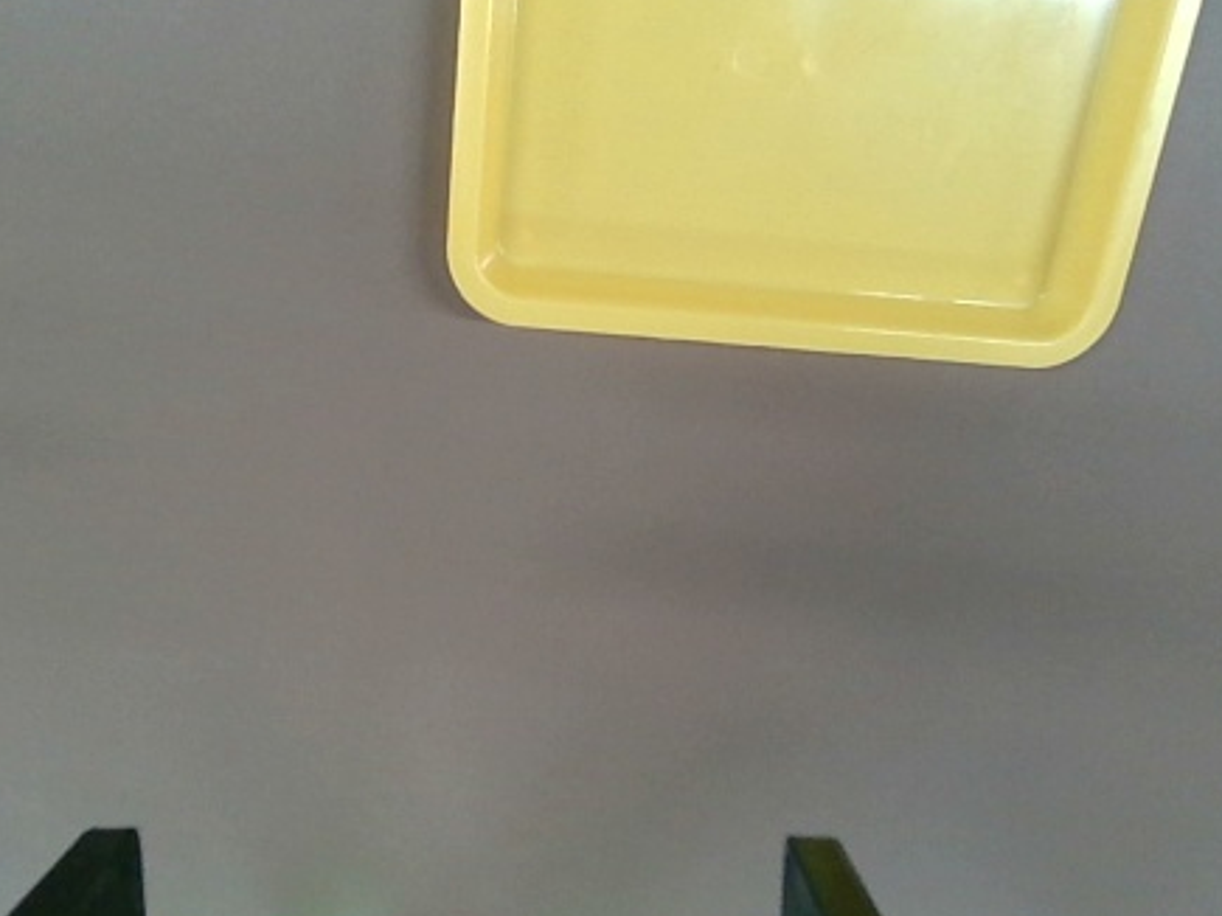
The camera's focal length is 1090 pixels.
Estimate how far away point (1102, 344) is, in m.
0.571
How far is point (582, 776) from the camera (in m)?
0.657
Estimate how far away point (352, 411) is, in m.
0.572
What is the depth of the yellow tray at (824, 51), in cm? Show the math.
Actual size ≈ 33.1 cm
Edges: (462, 38), (1177, 78)
Apparent size = √((1177 − 462)² + (78 − 38)²) = 716 px
Distance from the camera = focal length × actual size / apparent size = 1090 × 33.1 / 716 = 50.4 cm
